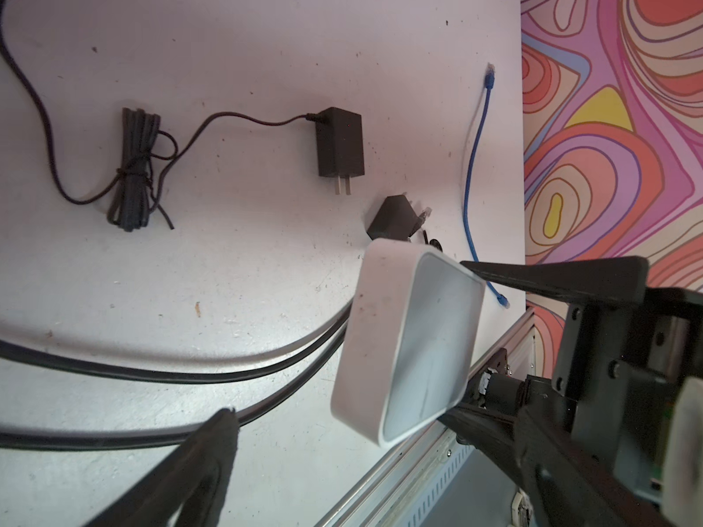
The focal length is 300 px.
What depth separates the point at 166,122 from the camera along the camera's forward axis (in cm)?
18.8

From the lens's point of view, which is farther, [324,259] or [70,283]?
[324,259]

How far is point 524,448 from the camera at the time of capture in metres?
0.090

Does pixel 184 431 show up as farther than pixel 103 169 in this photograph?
Yes

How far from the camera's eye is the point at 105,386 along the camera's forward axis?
178mm

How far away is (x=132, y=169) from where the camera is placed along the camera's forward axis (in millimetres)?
168

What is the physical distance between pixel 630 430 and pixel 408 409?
0.303 feet

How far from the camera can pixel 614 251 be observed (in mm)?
561

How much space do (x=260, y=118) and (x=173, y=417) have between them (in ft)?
0.658

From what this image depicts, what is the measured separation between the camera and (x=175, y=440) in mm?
199

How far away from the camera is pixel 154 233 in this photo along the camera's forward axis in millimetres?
188

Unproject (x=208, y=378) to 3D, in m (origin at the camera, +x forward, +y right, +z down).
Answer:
(0.204, -0.093, 0.071)

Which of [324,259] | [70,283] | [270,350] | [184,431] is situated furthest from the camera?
[324,259]

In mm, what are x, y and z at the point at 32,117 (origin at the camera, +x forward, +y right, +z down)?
(154, -151, -65)

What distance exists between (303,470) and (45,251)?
0.236 metres

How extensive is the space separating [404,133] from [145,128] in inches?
9.99

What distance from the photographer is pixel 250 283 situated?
0.228m

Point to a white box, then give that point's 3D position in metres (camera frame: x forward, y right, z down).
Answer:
(408, 341), at (0.103, 0.021, 0.026)
